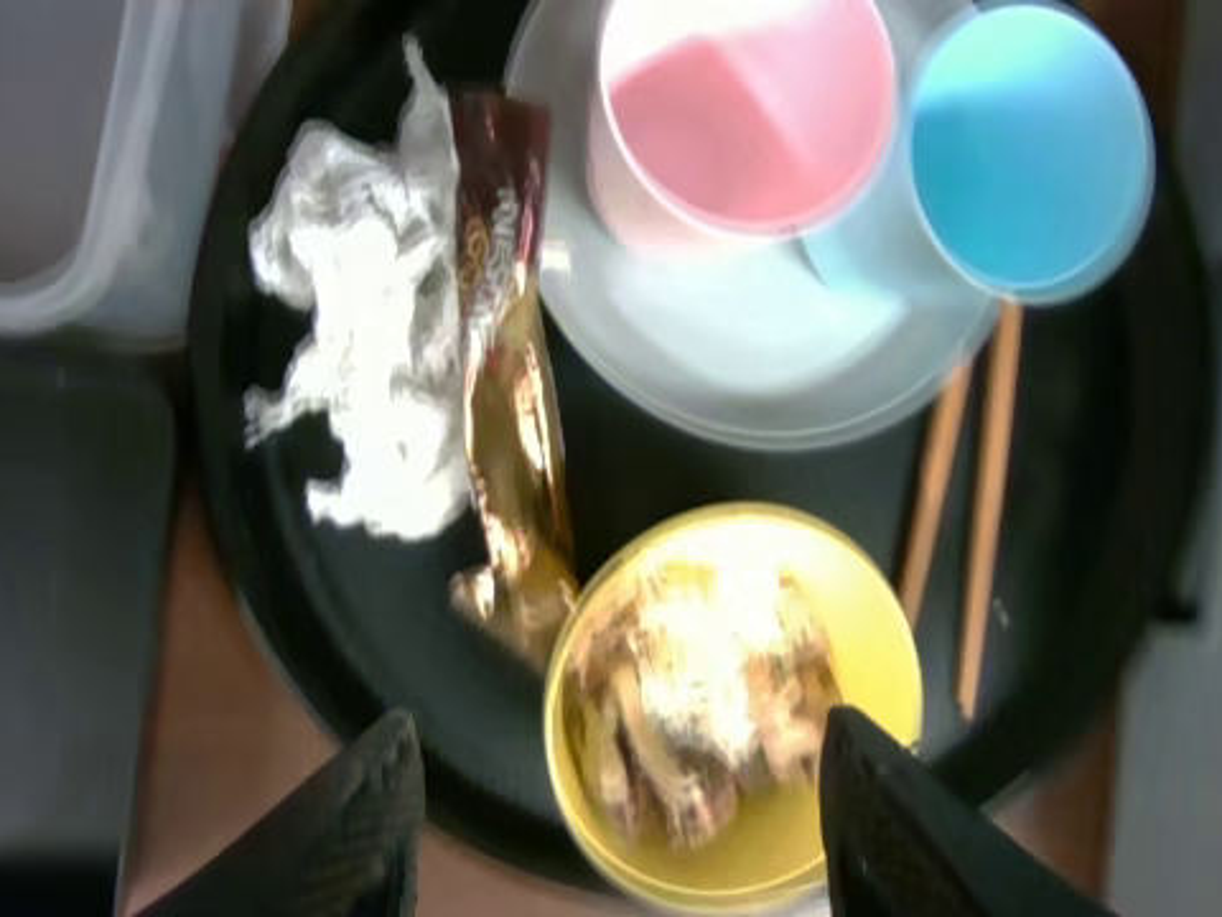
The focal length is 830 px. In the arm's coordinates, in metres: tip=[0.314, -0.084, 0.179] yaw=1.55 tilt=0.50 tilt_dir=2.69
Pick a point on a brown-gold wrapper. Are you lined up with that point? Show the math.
Brown-gold wrapper: pixel (515, 594)
Going straight down, the gripper lands at: (509, 567)
Gap right in the picture ≈ 0.002 m
Gap up in the picture ≈ -0.009 m
Picture right, in the arm's axes = (cos(yaw), sin(yaw)) = (cos(1.55), sin(1.55)) = (0.021, 1.000)
Picture up, in the arm's axes = (-sin(yaw), cos(yaw)) = (-1.000, 0.021)
Move = gap right * picture right + gap up * picture up = 0.002 * (0.021, 1.000) + (-0.009) * (-1.000, 0.021) = (0.009, 0.002) m
Target = tip + move = (0.314, -0.084) + (0.009, 0.002) = (0.323, -0.082) m
Length of the move = sqrt(0.009^2 + 0.002^2) = 0.009 m
Lined up (within 0.02 m)? 0.009 < 0.02, so yes
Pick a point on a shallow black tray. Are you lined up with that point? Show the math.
Shallow black tray: pixel (375, 648)
Going straight down, the gripper lands at: (509, 567)
Gap right in the picture ≈ -0.040 m
Gap up in the picture ≈ -0.030 m
Picture right, in the arm's axes = (cos(yaw), sin(yaw)) = (cos(1.55), sin(1.55)) = (0.021, 1.000)
Picture up, in the arm's axes = (-sin(yaw), cos(yaw)) = (-1.000, 0.021)
Move = gap right * picture right + gap up * picture up = -0.040 * (0.021, 1.000) + (-0.030) * (-1.000, 0.021) = (0.029, -0.041) m
Target = tip + move = (0.314, -0.084) + (0.029, -0.041) = (0.343, -0.125) m
Length of the move = sqrt(0.029^2 + (-0.041)^2) = 0.050 m
Lined up (within 0.02 m)? 0.050 >= 0.02, so no
